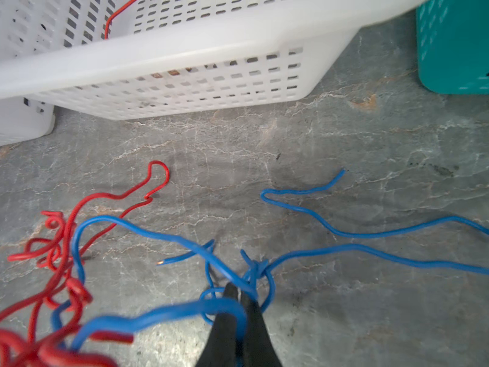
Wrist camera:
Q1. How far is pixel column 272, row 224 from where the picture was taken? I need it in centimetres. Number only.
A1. 15.5

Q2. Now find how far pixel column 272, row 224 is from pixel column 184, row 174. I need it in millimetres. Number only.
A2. 84

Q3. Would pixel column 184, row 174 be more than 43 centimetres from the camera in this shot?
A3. No.

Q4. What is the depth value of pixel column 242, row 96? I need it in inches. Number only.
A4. 5.7

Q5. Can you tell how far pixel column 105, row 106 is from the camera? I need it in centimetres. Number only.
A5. 15.1

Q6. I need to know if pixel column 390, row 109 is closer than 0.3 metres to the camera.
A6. Yes.

